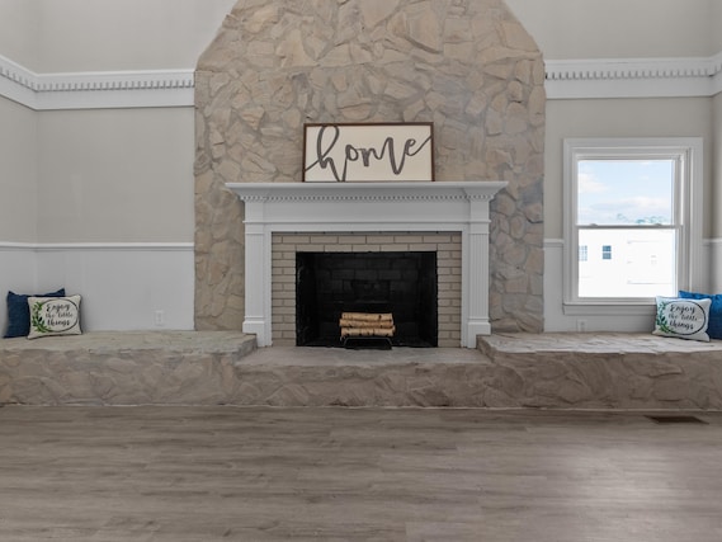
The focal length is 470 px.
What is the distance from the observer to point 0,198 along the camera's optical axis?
3987 mm

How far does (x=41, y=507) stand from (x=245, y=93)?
11.3ft

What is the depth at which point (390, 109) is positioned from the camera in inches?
164

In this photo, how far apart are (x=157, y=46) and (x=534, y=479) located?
4.55 m

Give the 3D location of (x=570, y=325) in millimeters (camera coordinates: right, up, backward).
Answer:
(1880, -490, -4206)

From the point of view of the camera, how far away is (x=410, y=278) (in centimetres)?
440

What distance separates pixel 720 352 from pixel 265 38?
4.44 meters

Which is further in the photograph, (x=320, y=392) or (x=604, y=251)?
(x=604, y=251)

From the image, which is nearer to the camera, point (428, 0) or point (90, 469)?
point (90, 469)

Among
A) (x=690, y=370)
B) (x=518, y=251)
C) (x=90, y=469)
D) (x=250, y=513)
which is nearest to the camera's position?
(x=250, y=513)

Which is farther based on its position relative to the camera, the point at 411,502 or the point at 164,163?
the point at 164,163

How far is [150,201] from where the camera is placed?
434cm

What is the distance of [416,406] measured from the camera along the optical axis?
136 inches

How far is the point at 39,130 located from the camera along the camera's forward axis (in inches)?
172

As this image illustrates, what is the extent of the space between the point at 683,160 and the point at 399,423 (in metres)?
3.44

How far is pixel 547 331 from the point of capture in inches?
165

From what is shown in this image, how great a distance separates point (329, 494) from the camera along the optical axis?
217 centimetres

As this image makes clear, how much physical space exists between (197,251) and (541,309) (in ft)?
10.3

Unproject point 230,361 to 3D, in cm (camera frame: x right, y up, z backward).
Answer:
(-98, -67, -351)

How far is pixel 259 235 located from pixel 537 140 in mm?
2586

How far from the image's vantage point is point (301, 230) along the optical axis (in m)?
4.06

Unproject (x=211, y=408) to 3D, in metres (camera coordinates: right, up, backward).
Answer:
(-1.10, -1.01, -3.46)

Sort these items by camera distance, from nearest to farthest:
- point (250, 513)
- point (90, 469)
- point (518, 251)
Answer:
point (250, 513) < point (90, 469) < point (518, 251)
